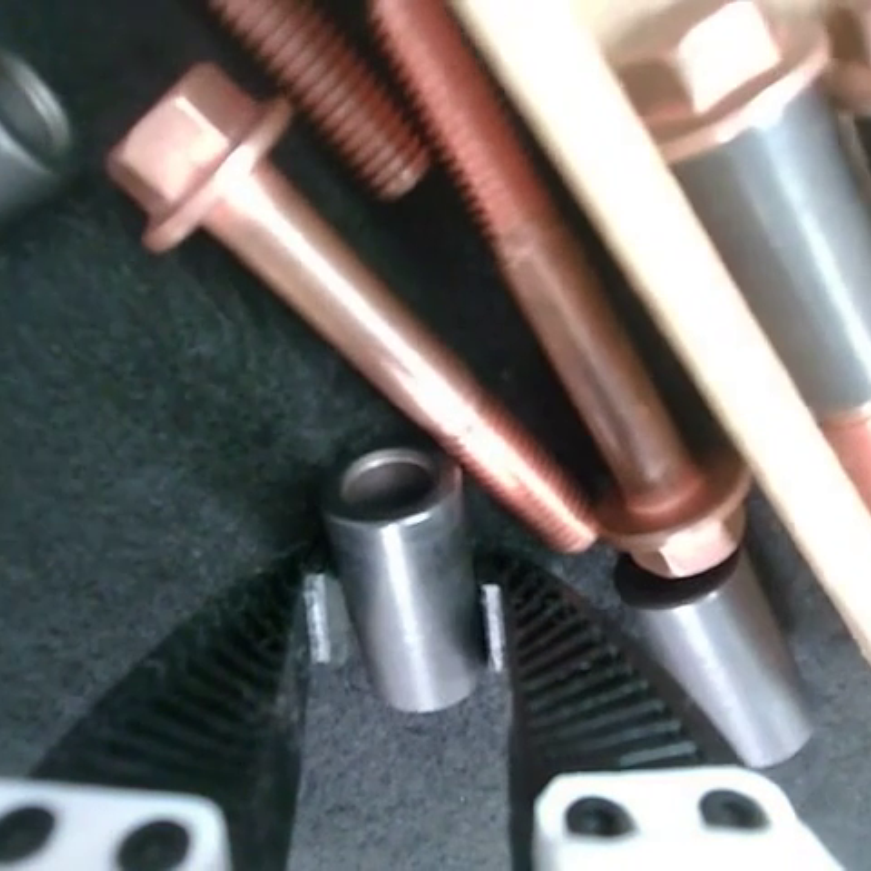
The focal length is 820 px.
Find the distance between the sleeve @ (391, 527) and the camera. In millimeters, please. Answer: 108 mm.
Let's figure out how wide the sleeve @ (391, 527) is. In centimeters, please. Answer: 1.9 cm.
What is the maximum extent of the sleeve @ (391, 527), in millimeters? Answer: 39 mm.
